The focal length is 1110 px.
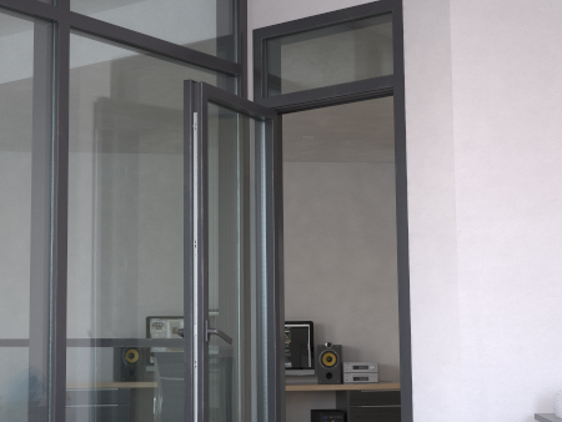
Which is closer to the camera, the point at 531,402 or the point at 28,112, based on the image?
the point at 28,112

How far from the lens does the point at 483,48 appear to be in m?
5.08

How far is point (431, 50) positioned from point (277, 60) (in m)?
0.91

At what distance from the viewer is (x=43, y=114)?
4.66 metres

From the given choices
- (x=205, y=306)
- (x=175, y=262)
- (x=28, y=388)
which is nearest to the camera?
(x=28, y=388)

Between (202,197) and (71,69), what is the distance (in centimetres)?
80

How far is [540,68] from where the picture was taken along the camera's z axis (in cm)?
511

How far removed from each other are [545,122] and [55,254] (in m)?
2.27

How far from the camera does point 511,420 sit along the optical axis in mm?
4880

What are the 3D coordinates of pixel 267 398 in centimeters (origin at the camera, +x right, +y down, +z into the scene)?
(-6, 92, 543)

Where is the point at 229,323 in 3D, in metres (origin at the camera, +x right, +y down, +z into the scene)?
(-0.24, 0.53, 5.15)

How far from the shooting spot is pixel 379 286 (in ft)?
32.2

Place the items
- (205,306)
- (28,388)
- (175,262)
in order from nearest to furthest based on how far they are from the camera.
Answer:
(28,388) → (205,306) → (175,262)

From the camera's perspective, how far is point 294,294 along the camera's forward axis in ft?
31.8

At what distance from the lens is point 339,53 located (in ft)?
17.9

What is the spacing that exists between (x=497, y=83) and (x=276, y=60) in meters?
1.21

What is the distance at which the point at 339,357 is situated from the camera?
370 inches

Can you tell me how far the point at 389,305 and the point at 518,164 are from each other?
16.0 feet

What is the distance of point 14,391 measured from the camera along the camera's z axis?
442 centimetres

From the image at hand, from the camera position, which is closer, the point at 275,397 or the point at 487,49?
the point at 487,49

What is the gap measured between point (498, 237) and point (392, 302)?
4.89 metres

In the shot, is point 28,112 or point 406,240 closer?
point 28,112

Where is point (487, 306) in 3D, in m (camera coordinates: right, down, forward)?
(0.92, 0.43, 4.93)
